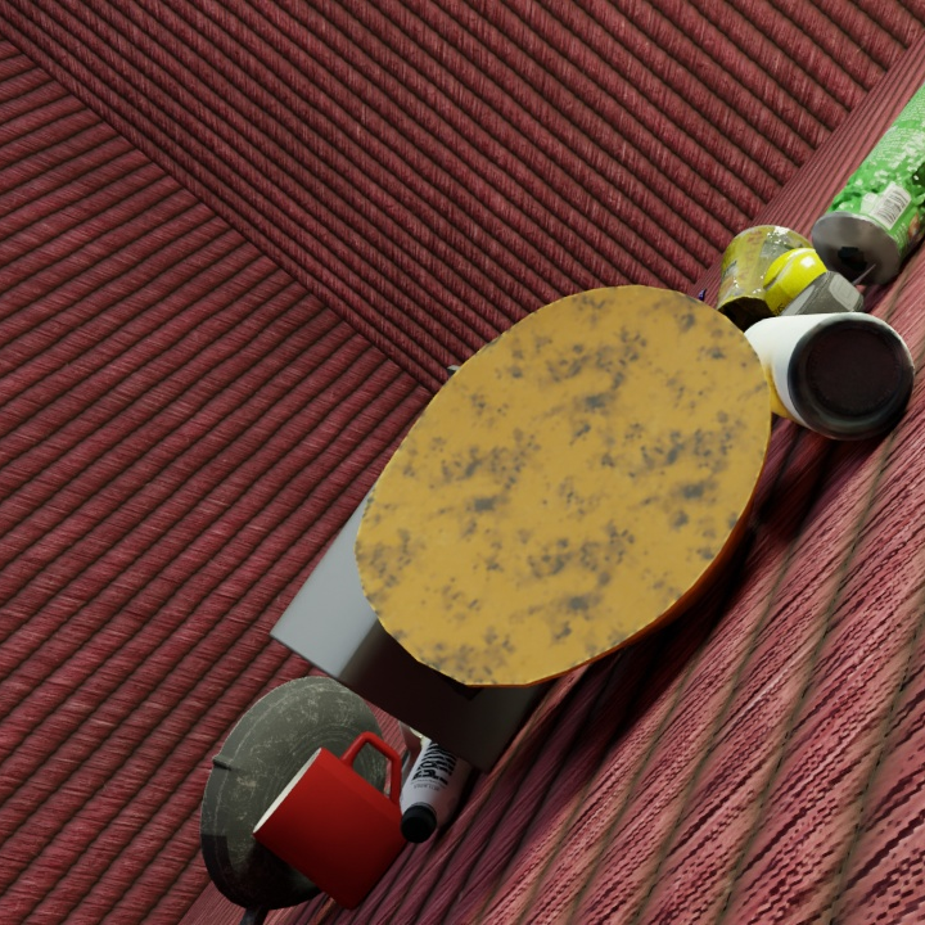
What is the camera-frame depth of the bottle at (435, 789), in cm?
85.8
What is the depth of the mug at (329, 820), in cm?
94.1
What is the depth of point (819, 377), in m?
0.672
